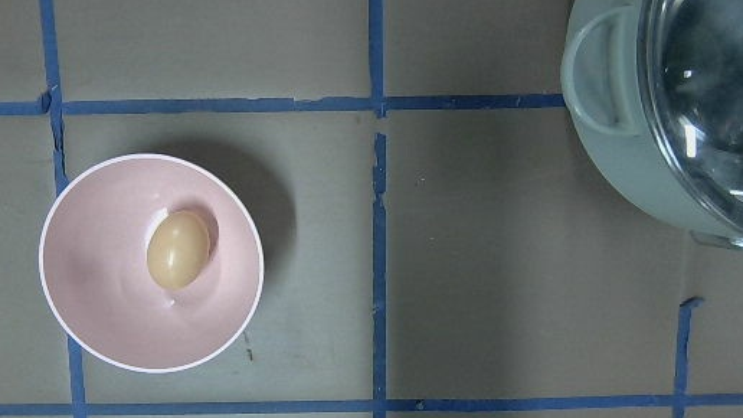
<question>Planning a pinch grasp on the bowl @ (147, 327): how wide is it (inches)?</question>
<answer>approx. 5.9 in</answer>
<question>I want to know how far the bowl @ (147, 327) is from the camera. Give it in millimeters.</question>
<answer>approx. 494 mm</answer>
